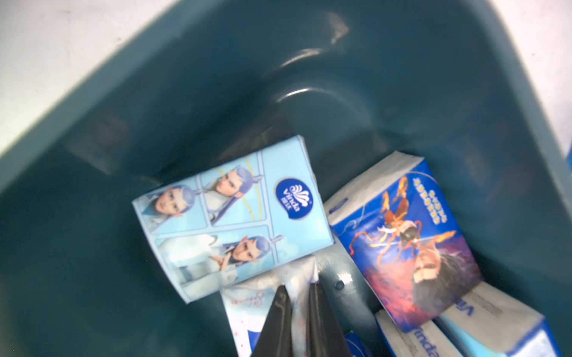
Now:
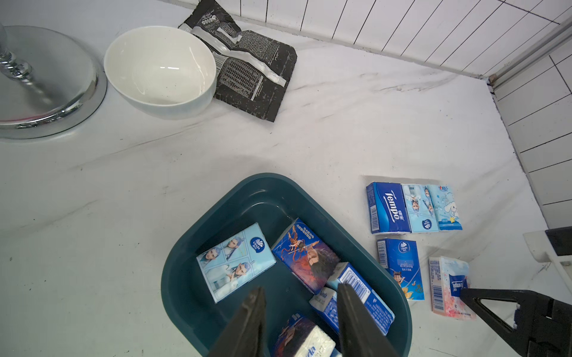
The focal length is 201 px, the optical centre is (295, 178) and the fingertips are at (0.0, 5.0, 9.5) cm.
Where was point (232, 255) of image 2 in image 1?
[226, 215]
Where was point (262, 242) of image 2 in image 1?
[307, 195]
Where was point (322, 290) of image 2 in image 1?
[423, 330]
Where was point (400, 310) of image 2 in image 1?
out of view
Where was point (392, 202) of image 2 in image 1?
out of view
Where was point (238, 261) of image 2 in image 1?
[242, 232]
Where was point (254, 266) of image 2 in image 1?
[280, 247]
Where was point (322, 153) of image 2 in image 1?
out of view
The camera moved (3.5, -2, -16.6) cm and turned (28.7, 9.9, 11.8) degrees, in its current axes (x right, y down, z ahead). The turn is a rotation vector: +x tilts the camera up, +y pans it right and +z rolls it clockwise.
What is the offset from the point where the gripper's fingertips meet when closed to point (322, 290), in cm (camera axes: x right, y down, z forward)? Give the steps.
In image 1: (423, 330)
Lens distortion: small
Without the rotation = (423, 330) rotated by (-28.7, -9.9, -11.8) degrees = (504, 498)
Shift in y = 498 − 290 = 208 px
Pixels from centre = 498 − 178 = 320 px
Depth = (focal length × move down − pixels from centre × move ahead) / shift = (201 × (-2) − 320 × (-16.6)) / 208 = (-402 − (-5312)) / 208 = 4910 / 208 = 23.6 cm
Right of the camera ≈ 3.1 cm
Down from the camera ≈ 12.3 cm
Offset = (right, down, depth) − fingertips = (3.1, 12.3, 23.6) − (0.0, 5.0, 9.5) = (3.1, 7.3, 14.1) cm
Between the fingers? no
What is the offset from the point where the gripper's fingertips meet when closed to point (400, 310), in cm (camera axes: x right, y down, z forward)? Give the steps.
In image 1: out of view, so can't triangulate
Depth ≈ 22.1 cm
Right of the camera ≈ 11.5 cm
Down from the camera ≈ 13.5 cm
Offset = (right, down, depth) − fingertips = (11.5, 13.5, 22.1) − (0.0, 5.0, 9.5) = (11.5, 8.5, 12.6) cm
Between the fingers? no
